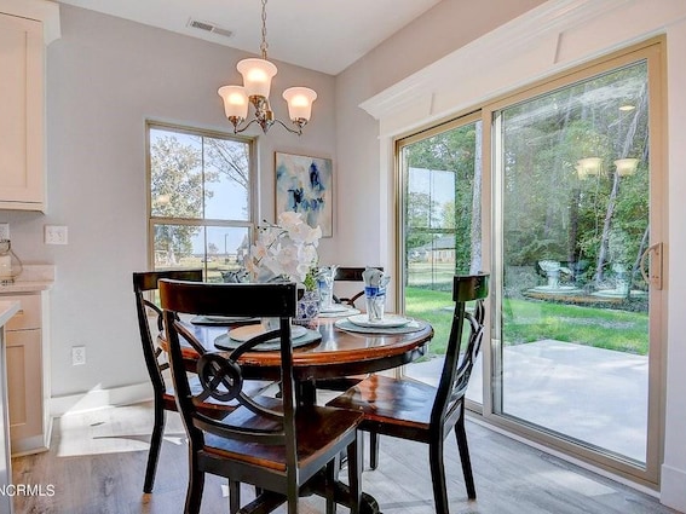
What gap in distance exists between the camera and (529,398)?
7.98 feet

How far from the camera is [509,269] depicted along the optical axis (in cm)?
254

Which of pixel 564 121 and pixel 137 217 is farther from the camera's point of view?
pixel 137 217

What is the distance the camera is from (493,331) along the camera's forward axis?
2.58 meters

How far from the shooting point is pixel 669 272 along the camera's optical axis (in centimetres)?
177

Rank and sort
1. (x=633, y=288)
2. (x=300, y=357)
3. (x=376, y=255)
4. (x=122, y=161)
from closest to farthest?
(x=300, y=357)
(x=633, y=288)
(x=122, y=161)
(x=376, y=255)

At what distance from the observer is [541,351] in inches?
94.2

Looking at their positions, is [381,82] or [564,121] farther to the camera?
[381,82]

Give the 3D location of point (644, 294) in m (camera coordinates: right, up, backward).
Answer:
(1.37, -0.17, -1.93)

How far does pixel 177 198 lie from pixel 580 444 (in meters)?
3.07

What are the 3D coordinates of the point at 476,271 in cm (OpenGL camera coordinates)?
(87, -9, -273)

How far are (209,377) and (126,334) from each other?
2.04m

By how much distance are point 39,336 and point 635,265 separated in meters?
3.07

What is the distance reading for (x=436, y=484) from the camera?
1.50 metres

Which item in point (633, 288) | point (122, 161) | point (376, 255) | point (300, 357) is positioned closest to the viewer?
point (300, 357)

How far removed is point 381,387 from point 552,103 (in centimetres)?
178

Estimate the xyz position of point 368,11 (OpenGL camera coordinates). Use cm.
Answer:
(18, 172, -291)

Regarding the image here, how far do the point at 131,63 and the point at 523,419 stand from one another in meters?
3.54

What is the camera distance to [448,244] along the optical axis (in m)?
2.97

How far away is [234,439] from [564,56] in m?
2.30

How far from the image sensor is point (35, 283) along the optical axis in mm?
2315

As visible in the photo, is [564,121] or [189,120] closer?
[564,121]

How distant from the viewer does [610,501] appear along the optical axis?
1.80 m
